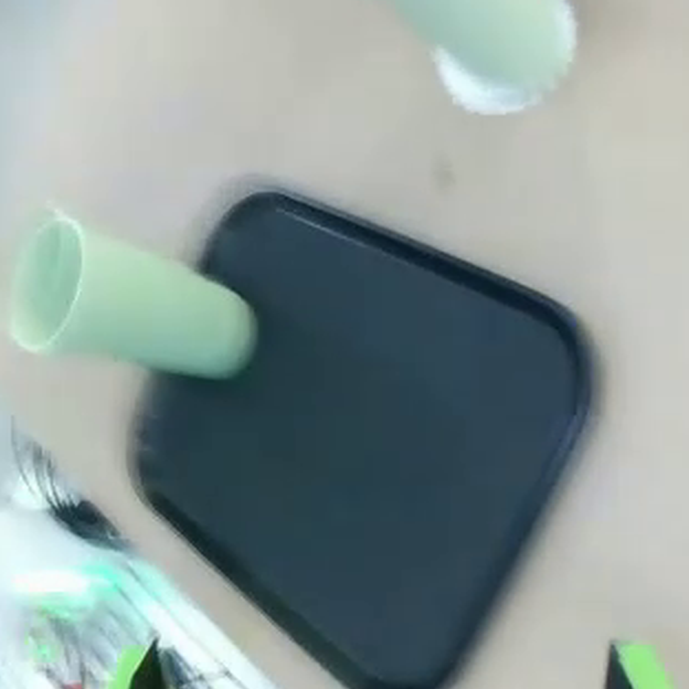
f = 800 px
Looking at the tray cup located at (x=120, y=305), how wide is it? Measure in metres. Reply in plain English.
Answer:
To grasp the tray cup located at (x=120, y=305), the gripper must open about 0.073 metres.
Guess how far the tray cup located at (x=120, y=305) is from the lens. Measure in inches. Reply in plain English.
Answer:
The estimated depth of the tray cup located at (x=120, y=305) from the camera is 18.6 inches.
